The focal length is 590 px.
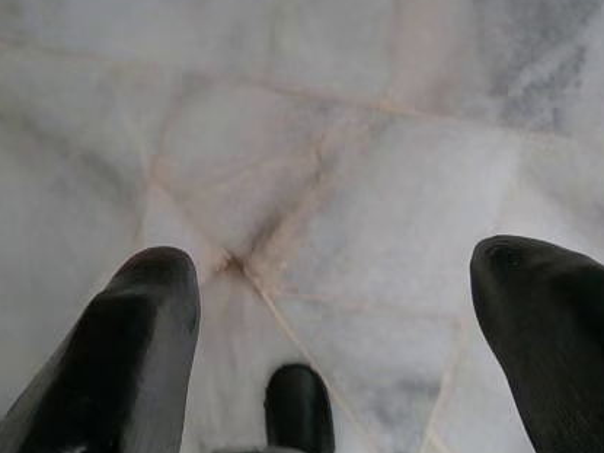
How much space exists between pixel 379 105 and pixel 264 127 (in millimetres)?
141

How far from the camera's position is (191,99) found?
717 mm

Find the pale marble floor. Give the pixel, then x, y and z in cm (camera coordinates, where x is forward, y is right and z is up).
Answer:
(419, 64), at (71.2, 14.2, 19.6)

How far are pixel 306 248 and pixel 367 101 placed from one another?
0.632 feet

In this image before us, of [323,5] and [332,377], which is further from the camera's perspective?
[323,5]

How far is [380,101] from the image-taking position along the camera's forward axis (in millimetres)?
706

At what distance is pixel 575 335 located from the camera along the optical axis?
0.07 m

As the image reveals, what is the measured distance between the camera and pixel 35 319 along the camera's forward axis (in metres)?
0.68

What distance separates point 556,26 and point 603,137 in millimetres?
146

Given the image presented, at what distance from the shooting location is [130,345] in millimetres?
65

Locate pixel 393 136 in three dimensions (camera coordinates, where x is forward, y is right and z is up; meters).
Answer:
(0.698, 0.108, 0.107)

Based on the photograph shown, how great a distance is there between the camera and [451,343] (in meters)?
0.66

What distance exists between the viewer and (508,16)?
2.364 ft

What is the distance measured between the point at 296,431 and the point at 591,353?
1.901 feet

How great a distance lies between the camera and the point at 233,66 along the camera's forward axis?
72.1 cm

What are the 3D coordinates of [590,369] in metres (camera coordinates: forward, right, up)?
(0.068, 0.033, -0.016)
